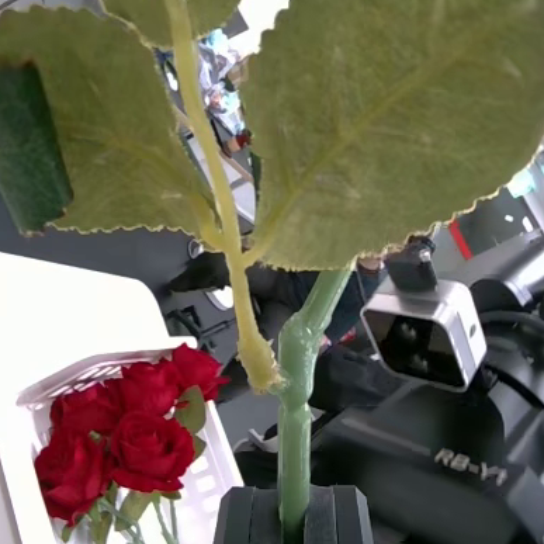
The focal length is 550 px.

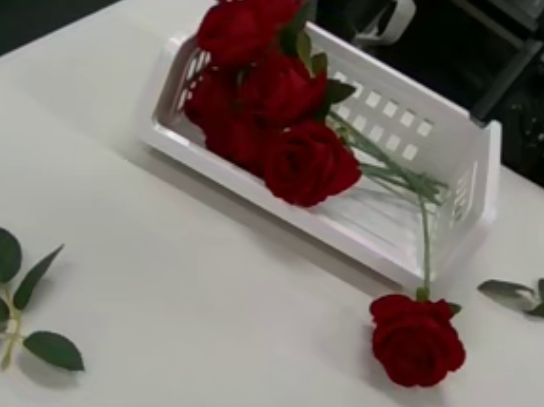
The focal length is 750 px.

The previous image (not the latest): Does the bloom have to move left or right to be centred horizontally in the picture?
right
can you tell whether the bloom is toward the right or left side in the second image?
right
